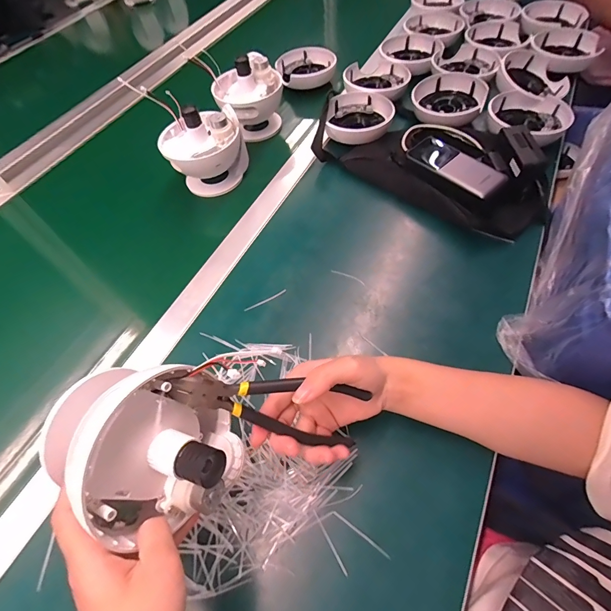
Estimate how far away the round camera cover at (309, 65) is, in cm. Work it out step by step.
Opposite edges: (275, 66), (336, 66)
Physical size ≈ 12.2 cm
Size in pixels = 336 − 275 = 61 px
Focal length ≈ 350 px
Depth = focal length × physical size ÷ size in pixels = 350 × 12.2 ÷ 61 = 70.0 cm
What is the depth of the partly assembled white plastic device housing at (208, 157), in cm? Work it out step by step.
Opposite edges: (194, 106), (194, 195)
Physical size ≈ 13.5 cm
Size in pixels = 195 − 106 = 89 px
Depth = focal length × physical size ÷ size in pixels = 350 × 13.5 ÷ 89 = 53.1 cm
